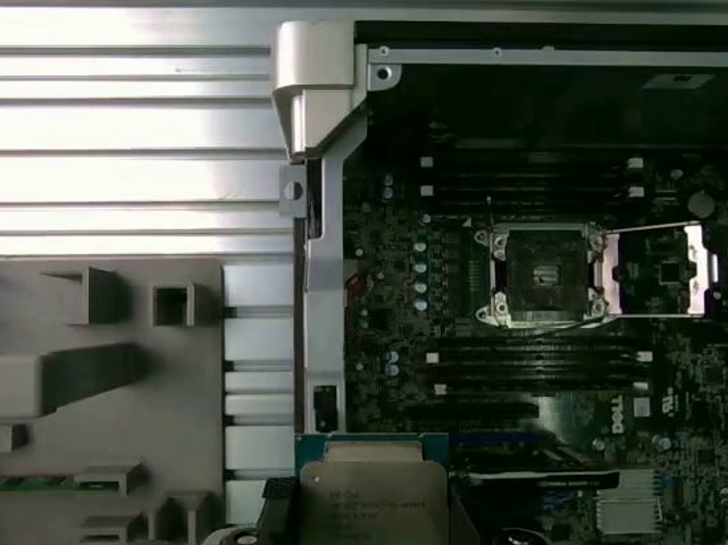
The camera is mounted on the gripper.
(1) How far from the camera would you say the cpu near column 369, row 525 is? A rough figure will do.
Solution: 15 centimeters
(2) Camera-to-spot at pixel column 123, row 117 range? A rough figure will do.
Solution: 39 centimeters
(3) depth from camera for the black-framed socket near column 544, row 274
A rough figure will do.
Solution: 38 centimeters
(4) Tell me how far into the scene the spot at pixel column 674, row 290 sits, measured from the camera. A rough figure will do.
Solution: 39 centimeters
